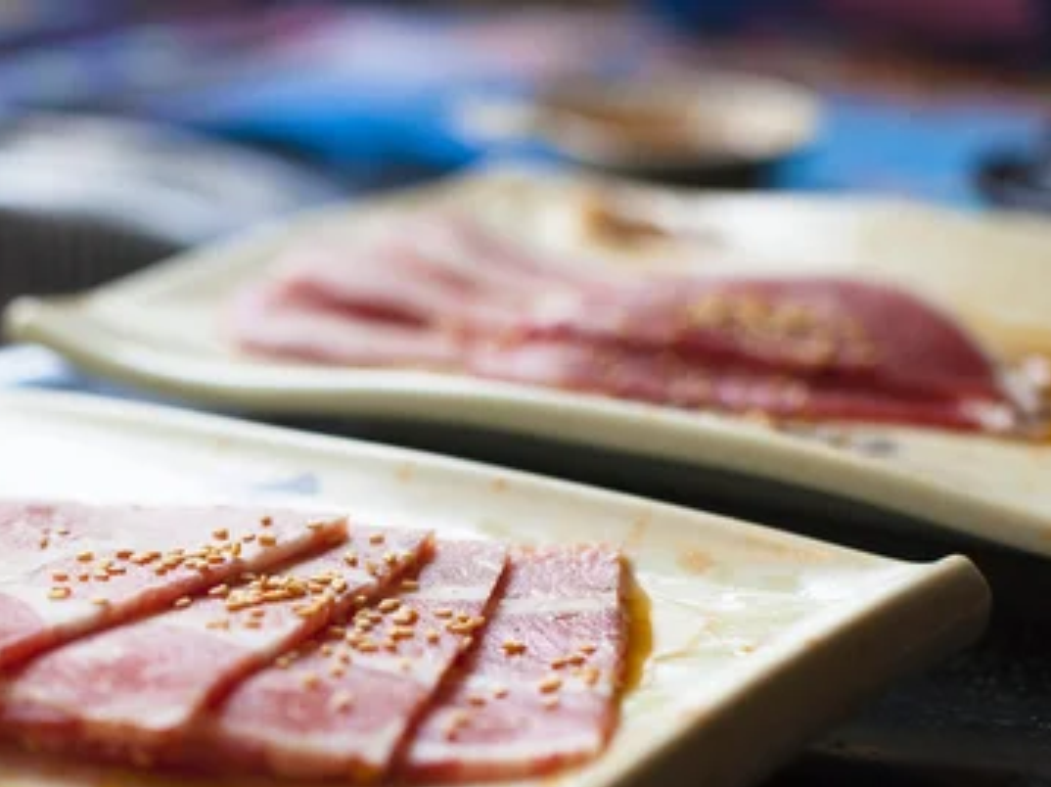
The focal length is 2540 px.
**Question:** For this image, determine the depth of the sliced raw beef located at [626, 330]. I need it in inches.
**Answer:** ~17.2in

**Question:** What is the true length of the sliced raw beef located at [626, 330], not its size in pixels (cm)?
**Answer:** ~13.7cm

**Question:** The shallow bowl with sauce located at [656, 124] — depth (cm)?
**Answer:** ~68.4cm

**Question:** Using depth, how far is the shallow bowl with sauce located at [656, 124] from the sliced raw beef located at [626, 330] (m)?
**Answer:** ~0.263m

